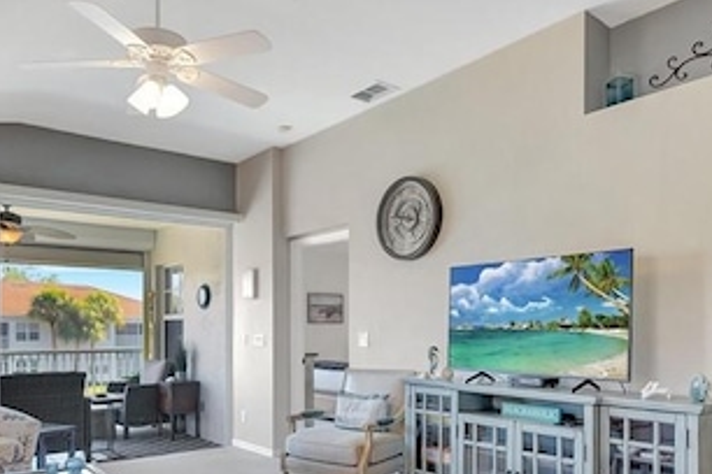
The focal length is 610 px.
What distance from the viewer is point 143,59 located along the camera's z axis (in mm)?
2804

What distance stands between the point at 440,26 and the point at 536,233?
4.52 feet

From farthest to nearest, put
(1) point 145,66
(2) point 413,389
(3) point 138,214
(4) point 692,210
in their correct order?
(3) point 138,214, (2) point 413,389, (4) point 692,210, (1) point 145,66

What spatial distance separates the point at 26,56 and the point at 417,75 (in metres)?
2.59

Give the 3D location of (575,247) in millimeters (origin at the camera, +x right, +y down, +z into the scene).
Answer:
(1291, 96, 3779)

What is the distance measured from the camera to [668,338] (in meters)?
3.31

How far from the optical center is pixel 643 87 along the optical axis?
3.89 meters

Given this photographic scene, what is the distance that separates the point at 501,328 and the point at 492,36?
1.83m

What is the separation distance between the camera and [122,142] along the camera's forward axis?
5.84 meters

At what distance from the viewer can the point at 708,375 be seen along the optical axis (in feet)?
10.3

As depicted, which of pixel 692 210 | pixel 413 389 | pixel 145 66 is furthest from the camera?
pixel 413 389

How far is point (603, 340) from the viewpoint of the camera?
10.7 feet

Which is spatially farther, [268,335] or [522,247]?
[268,335]

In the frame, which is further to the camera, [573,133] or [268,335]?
[268,335]

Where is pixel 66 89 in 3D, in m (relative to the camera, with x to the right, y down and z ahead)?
(-2.15, -1.05, 4.55)

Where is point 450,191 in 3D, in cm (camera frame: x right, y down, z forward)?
(66, -29, 458)

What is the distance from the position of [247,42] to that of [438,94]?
2242 mm

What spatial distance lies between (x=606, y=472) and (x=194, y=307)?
516cm

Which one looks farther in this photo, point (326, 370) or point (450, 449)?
point (326, 370)

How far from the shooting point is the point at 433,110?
4764mm

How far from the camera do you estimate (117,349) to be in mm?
7093

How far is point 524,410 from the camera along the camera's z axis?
10.9 ft

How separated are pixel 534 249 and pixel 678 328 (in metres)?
0.98
